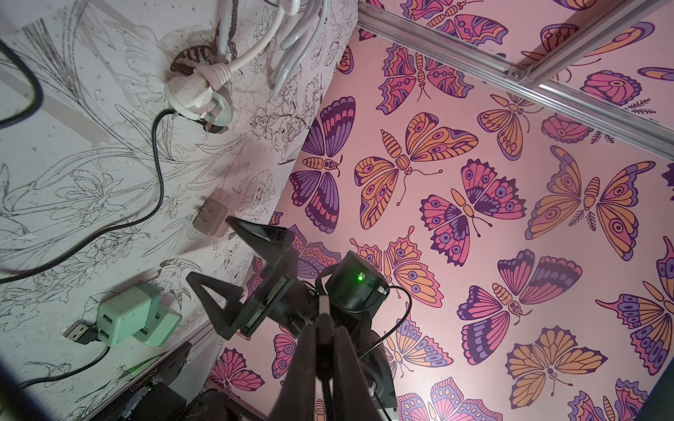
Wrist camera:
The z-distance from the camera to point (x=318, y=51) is 17 inches.
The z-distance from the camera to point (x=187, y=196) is 11 inches.
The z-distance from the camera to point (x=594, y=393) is 21 inches.
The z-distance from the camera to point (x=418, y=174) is 23 inches.
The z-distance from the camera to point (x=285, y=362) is 26 inches.
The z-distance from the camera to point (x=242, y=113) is 12 inches.
